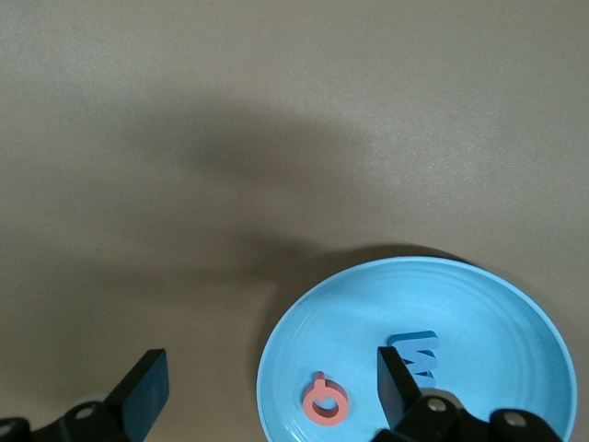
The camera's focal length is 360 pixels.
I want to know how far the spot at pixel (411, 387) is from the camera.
116 mm
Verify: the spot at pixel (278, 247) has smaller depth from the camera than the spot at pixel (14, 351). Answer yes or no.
yes
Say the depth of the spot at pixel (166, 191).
240 mm
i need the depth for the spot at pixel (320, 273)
240 mm
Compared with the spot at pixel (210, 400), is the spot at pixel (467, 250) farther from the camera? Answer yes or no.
no
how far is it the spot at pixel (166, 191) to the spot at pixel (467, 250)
201 mm
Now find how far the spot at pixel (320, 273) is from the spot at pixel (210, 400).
134 mm
